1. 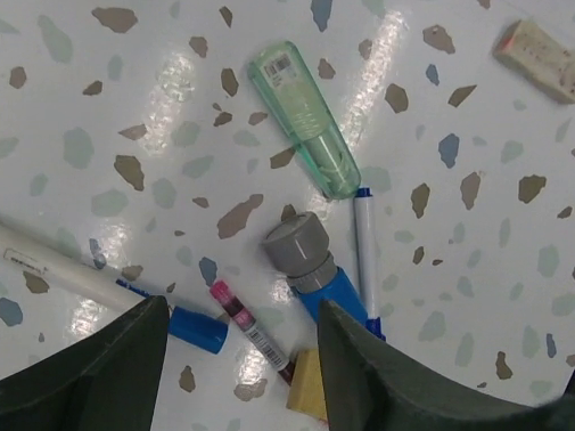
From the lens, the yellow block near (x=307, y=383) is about 9.0in away.
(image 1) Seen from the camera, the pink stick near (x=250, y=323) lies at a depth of 9.2in.
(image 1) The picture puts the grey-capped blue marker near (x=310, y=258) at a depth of 8.5in.
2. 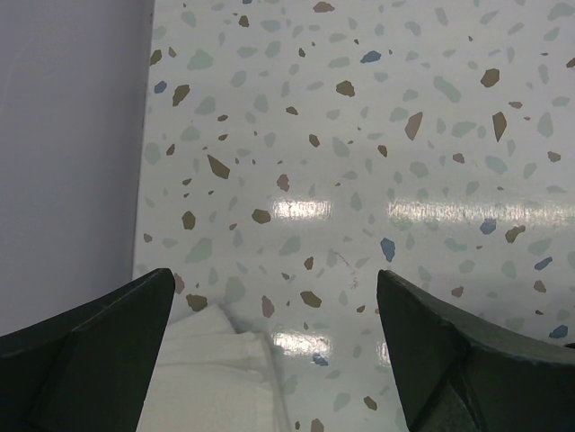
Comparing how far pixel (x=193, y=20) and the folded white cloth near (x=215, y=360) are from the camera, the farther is pixel (x=193, y=20).
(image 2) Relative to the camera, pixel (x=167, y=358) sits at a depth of 12.5in.
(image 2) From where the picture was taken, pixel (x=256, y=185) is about 13.6in away.
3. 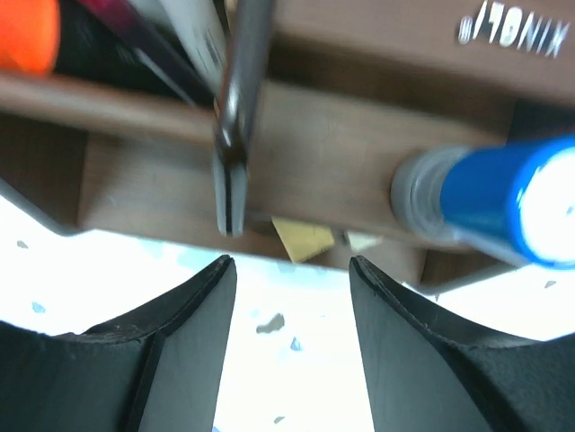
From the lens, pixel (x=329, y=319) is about 8.7in away.
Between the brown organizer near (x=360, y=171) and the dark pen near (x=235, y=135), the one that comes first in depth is the dark pen.
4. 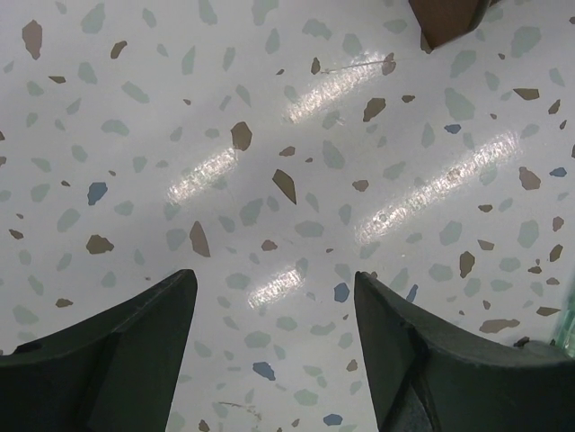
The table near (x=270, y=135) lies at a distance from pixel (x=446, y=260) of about 6.3in.
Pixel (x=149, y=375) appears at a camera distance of 3.9in.
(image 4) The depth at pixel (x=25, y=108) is 9.1in.
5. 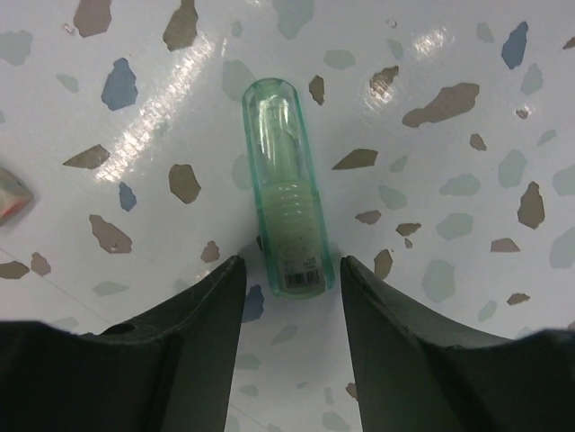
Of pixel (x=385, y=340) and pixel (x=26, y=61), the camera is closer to pixel (x=385, y=340).
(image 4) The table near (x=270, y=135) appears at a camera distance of 9.4in.
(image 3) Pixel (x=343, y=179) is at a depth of 5.0in.
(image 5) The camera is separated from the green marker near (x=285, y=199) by 5.2in.
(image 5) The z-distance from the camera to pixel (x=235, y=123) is 5.4in.
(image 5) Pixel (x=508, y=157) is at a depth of 5.7in.
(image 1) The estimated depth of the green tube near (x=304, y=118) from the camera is 8.9in.
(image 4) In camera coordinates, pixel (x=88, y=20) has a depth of 8.7in.
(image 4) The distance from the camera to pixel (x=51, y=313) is 10.4in.
